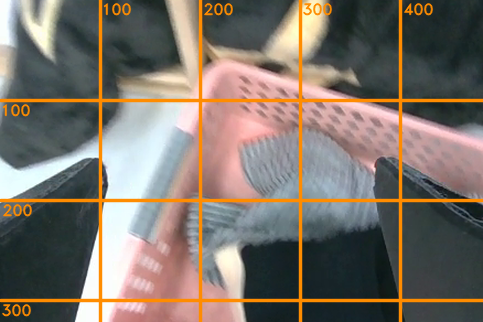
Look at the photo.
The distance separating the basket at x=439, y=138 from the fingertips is 24.0cm.
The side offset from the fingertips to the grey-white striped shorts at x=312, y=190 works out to 5.2cm right.
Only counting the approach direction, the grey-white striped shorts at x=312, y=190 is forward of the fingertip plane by 9.1cm.
